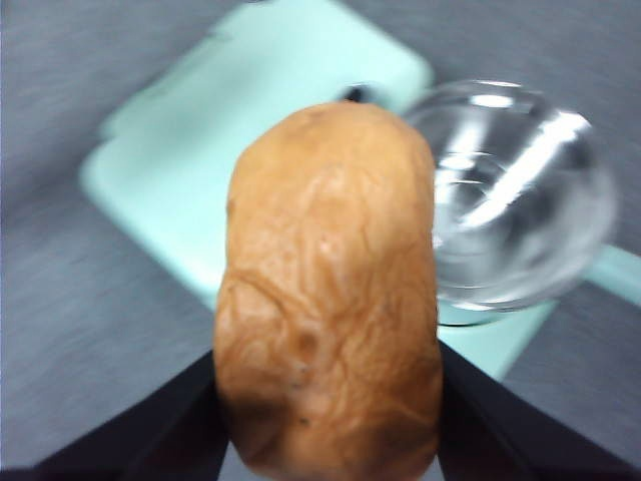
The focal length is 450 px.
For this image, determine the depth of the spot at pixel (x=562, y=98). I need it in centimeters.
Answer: about 47.0 centimeters
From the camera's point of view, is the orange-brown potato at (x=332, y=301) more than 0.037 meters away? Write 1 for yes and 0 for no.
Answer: 1
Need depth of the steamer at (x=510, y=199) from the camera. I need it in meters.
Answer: about 0.340 meters
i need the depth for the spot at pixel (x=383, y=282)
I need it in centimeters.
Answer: about 8.3 centimeters
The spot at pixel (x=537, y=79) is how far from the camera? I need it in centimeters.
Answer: about 47.8 centimeters
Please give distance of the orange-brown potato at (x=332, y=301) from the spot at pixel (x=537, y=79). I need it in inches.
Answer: about 19.2 inches
